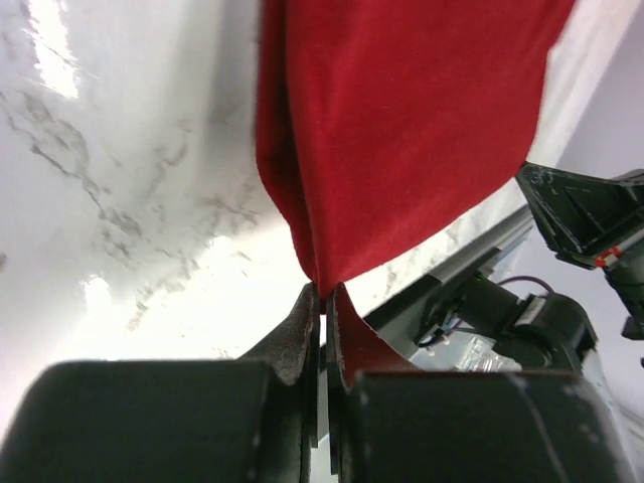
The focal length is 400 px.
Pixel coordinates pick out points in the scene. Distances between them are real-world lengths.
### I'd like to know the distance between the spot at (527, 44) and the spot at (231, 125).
0.234 m.

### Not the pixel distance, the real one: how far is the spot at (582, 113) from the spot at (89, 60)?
0.651 m.

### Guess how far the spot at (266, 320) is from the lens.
0.215 m.

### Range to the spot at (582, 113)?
0.565 m.

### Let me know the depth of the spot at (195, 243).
0.150 m.

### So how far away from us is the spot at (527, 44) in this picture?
0.267 m.

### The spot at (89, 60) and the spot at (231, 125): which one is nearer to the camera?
The spot at (89, 60).

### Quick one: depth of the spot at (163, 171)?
0.126 m.

